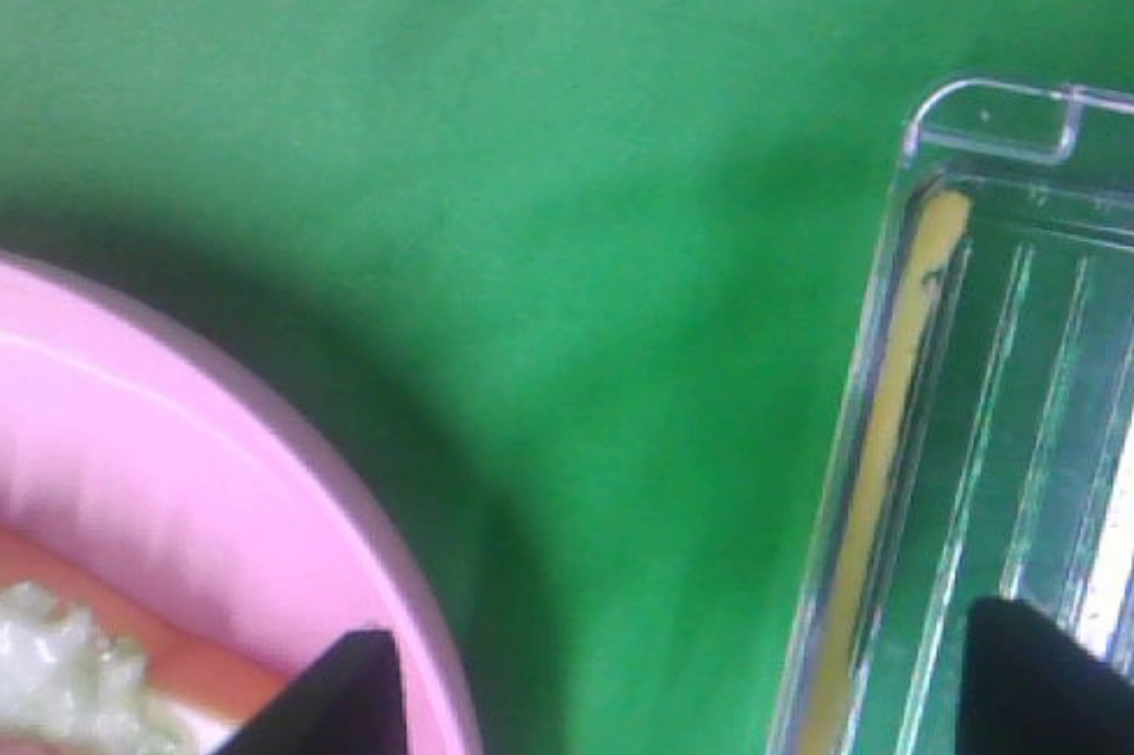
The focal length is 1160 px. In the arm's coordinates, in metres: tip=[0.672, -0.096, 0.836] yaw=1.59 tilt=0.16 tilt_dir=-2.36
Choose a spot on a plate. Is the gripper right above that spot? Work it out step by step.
Plate: at (84, 421)
Going straight down, the gripper lands at: (705, 444)
Error right in the image ~ -0.112 m
Error up in the image ~ 0.002 m
Image right, in the arm's axes = (cos(yaw), sin(yaw)) = (cos(1.59), sin(1.59)) = (-0.019, 1.000)
Image up, in the arm's axes = (-sin(yaw), cos(yaw)) = (-1.000, -0.019)
Move = error right * image right + error up * image up = -0.112 * (-0.019, 1.000) + 0.002 * (-1.000, -0.019) = (0.000, -0.112) m
New position = tip + move = (0.672, -0.096) + (0.000, -0.112) = (0.672, -0.208) m
Length of the move = sqrt(0.000**2 + (-0.112)**2) = 0.112 m
Lined up (within 0.02 m)? 0.112 >= 0.02, so no
